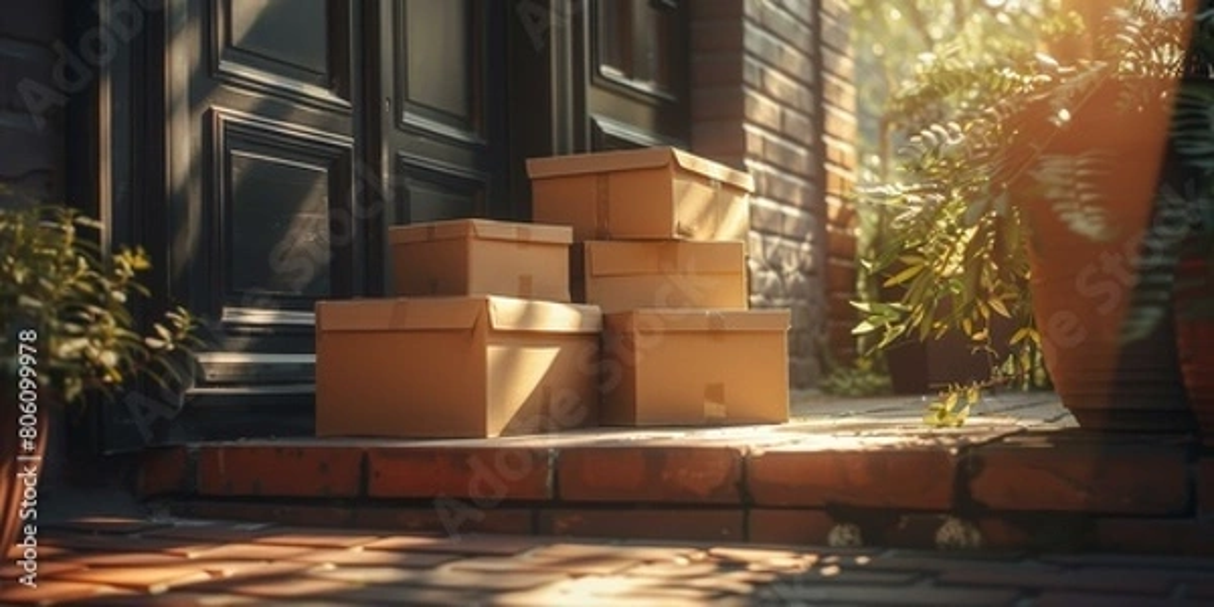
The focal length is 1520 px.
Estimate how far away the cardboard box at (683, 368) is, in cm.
321.7
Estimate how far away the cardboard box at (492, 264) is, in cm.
313.7
